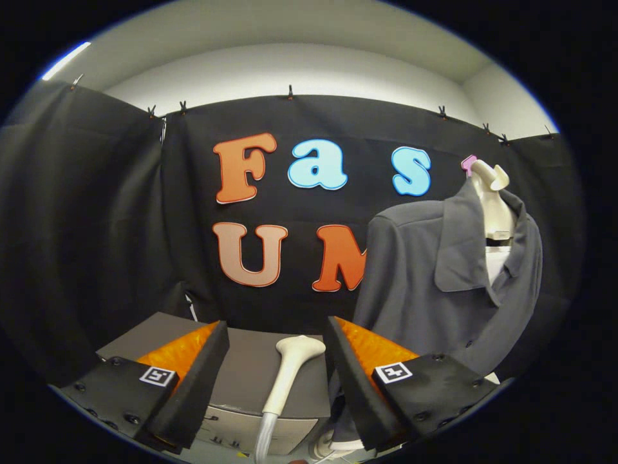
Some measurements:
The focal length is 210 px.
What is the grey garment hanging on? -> The grey garment is on a white hanger.
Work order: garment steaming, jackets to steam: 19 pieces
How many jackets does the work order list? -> 19 pieces
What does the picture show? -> A fisheye view shows two gripper fingers, a white handheld device with a hose, a grey jacket on a hanger, and large letters on a black curtain.
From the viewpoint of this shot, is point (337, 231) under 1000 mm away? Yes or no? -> Yes
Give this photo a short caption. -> A robot gripper reaches toward a white handheld device near a hanging grey jacket.
